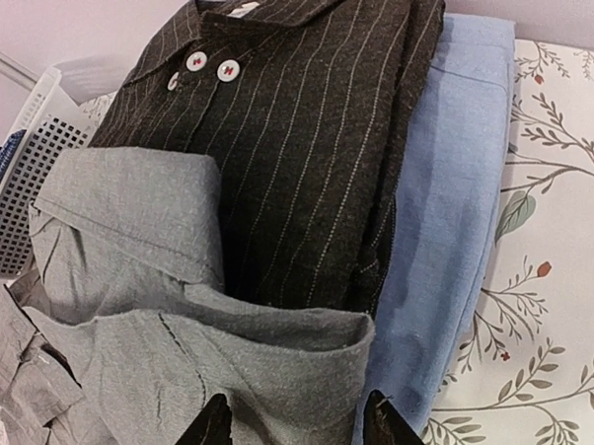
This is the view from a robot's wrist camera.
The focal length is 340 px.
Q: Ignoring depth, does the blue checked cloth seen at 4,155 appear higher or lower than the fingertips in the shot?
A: higher
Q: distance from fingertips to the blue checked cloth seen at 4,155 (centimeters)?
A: 43.3cm
